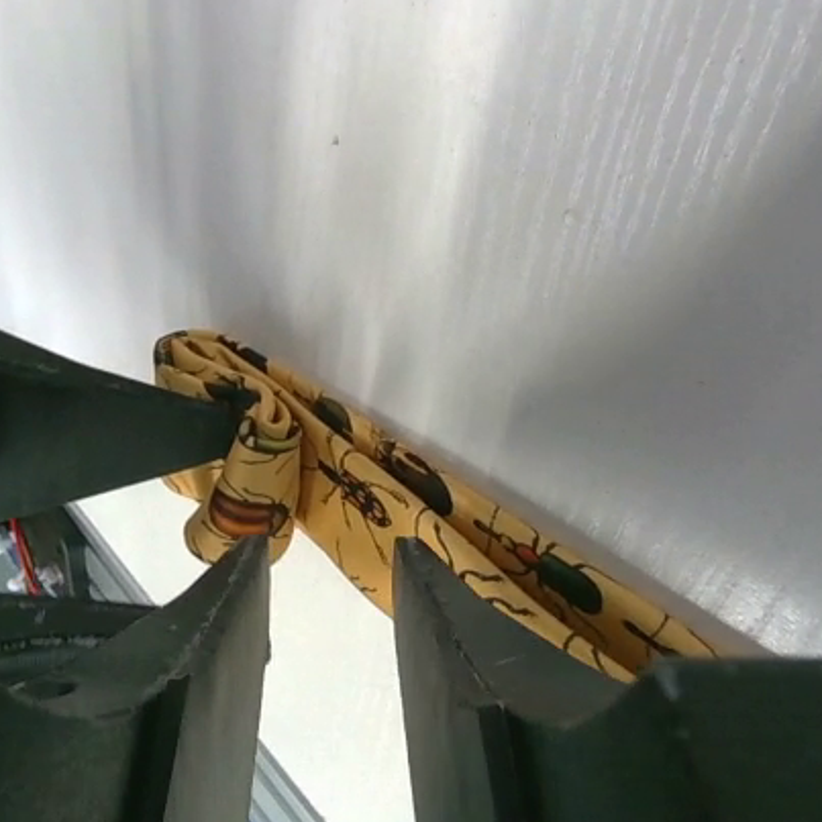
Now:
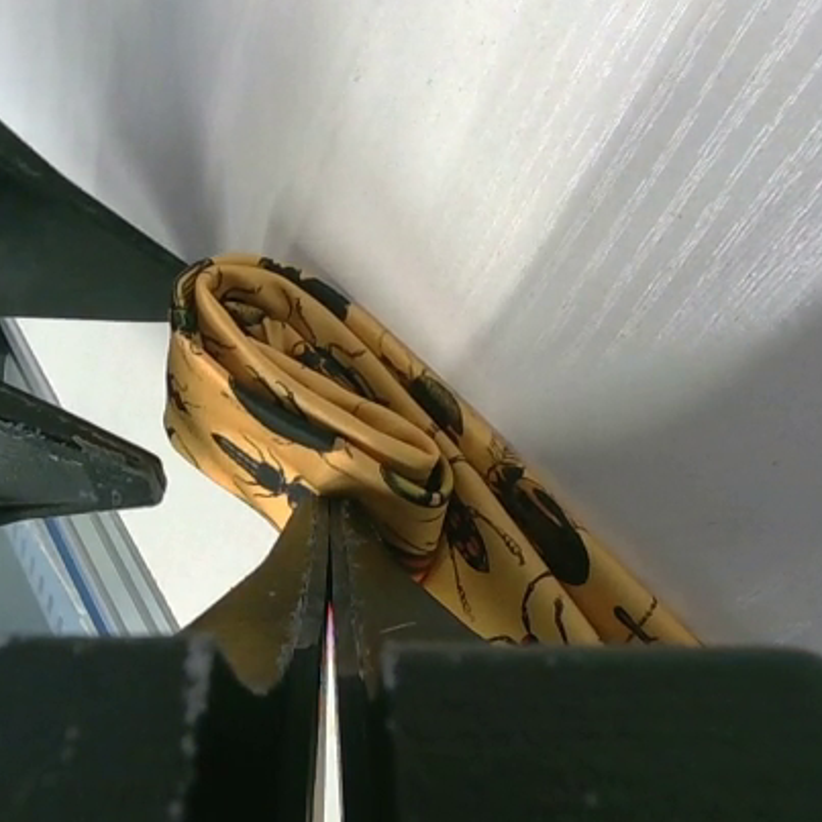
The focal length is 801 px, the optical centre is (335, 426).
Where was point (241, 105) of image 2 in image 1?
[202, 297]
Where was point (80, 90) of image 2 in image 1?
[94, 300]
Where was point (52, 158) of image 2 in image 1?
[86, 352]
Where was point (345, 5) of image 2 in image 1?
[247, 222]
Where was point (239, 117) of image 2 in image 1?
[204, 305]
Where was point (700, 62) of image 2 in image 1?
[455, 235]
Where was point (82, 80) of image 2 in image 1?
[94, 293]
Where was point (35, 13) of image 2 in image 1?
[50, 248]
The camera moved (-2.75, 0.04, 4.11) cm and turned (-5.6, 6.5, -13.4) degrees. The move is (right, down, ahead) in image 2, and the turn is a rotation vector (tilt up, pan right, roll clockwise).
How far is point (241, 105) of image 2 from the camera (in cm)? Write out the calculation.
In image 1: (202, 297)
Lens distortion: small
Without the rotation = (202, 297) rotated by (5.6, -6.5, 13.4) degrees = (148, 172)
Shift in x = 148 − 241 = -93 px
Pixels from centre = 148 − 335 = -187 px
Depth = (focal length × move right − pixels from centre × move ahead) / shift = (801 × (-2.75) − (-187) × 4.11) / (-93) = (-2202.75 − (-768.57)) / (-93) = -1434.18 / (-93) = 15.4 cm
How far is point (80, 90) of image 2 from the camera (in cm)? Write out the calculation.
In image 1: (94, 300)
Lens distortion: small
Without the rotation = (94, 300) rotated by (5.6, -6.5, 13.4) degrees = (33, 145)
Shift in y = 145 − 90 = 55 px
Pixels from centre = 145 − 426 = -281 px
Depth = (focal length × move down − pixels from centre × move ahead) / shift = (801 × 0.04 − (-281) × 4.11) / 55 = (32.04 − (-1154.91)) / 55 = 1186.95 / 55 = 21.6 cm
